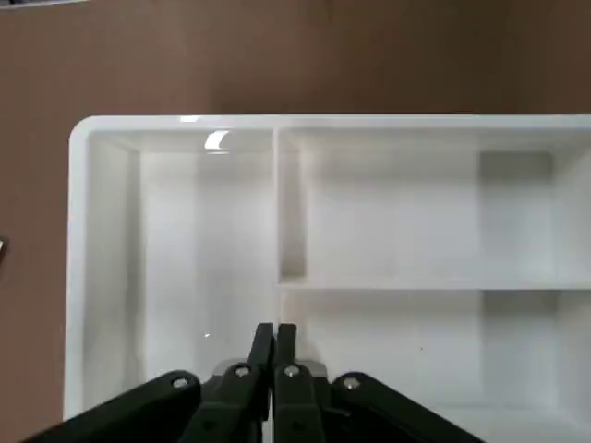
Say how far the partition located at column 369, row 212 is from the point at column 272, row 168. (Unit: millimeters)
62 millimeters
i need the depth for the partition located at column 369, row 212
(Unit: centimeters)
21.1 centimeters
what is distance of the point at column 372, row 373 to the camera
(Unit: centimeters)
20.5 centimeters
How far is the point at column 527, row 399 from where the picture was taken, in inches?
8.1 inches
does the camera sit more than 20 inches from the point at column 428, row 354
no
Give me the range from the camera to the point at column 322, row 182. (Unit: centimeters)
21.1 centimeters
